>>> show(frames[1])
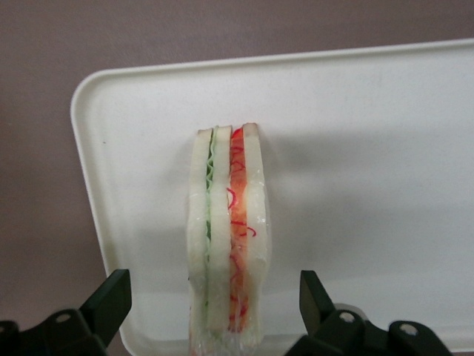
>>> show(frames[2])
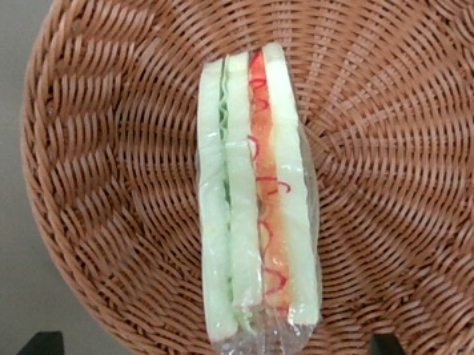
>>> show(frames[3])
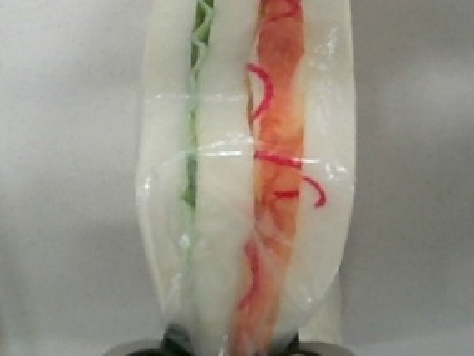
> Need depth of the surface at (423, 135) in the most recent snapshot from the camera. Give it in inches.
~8in.
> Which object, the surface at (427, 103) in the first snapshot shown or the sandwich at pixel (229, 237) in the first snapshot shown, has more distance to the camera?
The surface at (427, 103) in the first snapshot shown.
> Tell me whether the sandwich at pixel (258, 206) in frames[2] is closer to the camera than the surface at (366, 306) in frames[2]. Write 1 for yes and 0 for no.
1
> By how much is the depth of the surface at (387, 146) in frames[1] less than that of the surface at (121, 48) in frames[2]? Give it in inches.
3in.
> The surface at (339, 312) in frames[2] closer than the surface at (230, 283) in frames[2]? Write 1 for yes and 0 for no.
0
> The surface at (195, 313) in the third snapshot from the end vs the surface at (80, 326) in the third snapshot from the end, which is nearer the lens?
The surface at (80, 326) in the third snapshot from the end.
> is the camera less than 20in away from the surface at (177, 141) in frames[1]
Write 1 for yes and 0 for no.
1
